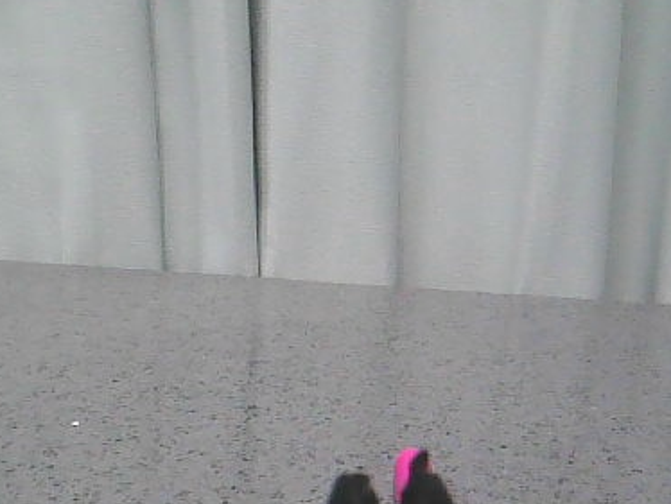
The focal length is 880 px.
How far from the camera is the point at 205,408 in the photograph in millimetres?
435

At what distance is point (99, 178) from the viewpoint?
66.1 cm

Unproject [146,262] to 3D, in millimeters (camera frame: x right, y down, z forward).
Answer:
(-141, 8, 674)

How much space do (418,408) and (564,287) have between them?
0.257m

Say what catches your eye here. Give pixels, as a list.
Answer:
- pen [408, 467]

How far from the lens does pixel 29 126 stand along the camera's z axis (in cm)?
66.8

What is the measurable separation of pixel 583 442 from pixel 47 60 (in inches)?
18.19

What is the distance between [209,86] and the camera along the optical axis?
63.7 cm

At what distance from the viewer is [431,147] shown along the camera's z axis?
0.676 m

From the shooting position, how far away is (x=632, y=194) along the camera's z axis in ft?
2.164

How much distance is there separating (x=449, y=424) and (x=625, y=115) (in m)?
0.325

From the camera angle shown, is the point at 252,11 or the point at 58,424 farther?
the point at 252,11

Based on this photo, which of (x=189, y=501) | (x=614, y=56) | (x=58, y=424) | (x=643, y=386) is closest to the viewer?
(x=189, y=501)

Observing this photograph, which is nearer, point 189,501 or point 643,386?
point 189,501

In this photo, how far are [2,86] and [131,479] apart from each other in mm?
404

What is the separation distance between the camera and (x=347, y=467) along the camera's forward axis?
38.1cm

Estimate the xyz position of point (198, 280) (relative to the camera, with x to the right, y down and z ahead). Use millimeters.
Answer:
(-100, 21, 653)

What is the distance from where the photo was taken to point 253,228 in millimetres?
668
